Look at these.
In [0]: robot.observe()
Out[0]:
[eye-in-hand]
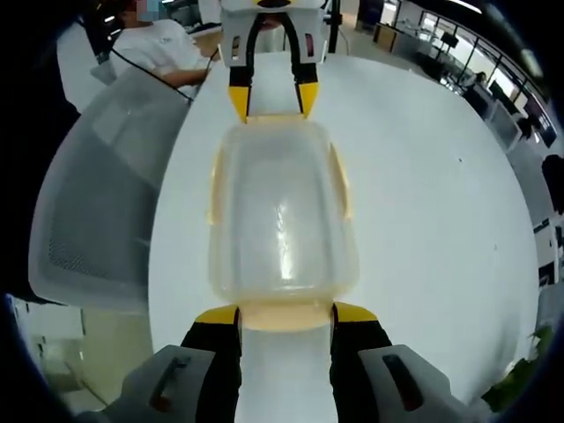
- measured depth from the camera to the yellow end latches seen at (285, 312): 11.1 cm.
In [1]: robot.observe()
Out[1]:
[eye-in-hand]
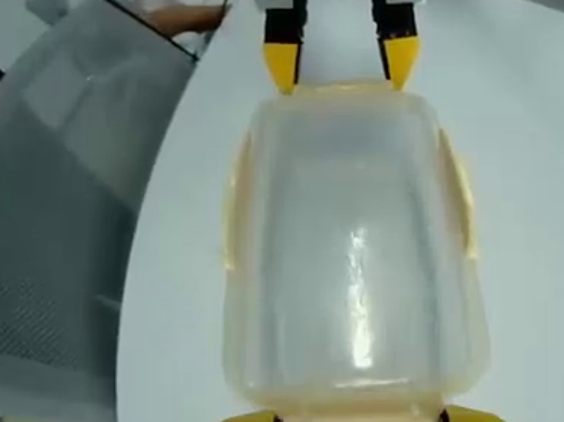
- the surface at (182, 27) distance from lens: 64.2 cm.
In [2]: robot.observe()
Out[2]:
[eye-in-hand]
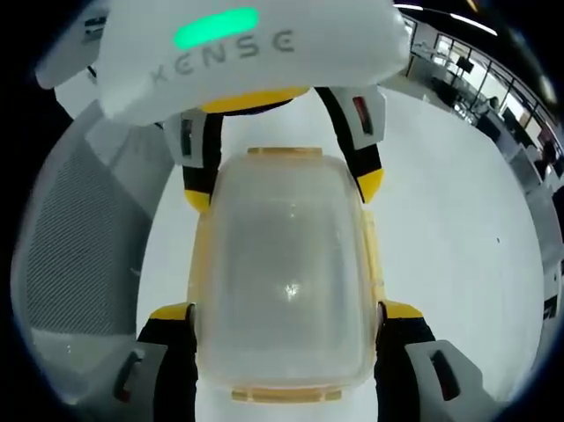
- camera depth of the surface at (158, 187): 24.7 cm.
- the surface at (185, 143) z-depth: 9.4 cm.
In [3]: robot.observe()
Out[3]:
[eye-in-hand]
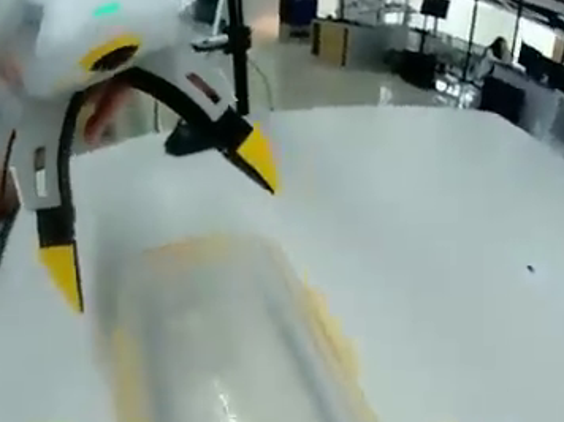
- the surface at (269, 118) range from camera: 63.4 cm.
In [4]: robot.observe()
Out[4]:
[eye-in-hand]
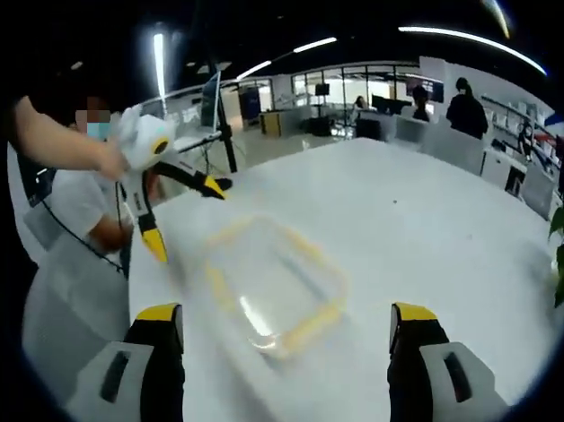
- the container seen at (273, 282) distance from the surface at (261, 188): 32.3 cm.
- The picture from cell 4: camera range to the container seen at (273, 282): 26.5 cm.
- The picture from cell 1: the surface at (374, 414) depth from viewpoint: 9.9 cm.
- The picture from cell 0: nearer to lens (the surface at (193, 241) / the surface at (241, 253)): The surface at (241, 253).
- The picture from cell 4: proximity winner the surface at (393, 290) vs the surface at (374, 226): The surface at (393, 290).
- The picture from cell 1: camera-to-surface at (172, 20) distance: 63.5 cm.
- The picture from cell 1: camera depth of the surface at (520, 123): 24.8 cm.
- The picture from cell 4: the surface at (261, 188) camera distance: 53.6 cm.
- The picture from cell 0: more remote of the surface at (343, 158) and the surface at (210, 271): The surface at (343, 158).
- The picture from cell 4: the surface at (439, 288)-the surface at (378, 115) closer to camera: The surface at (439, 288).
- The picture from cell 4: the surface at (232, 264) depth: 30.5 cm.
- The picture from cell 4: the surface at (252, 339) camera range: 19.1 cm.
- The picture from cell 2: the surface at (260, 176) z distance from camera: 17.3 cm.
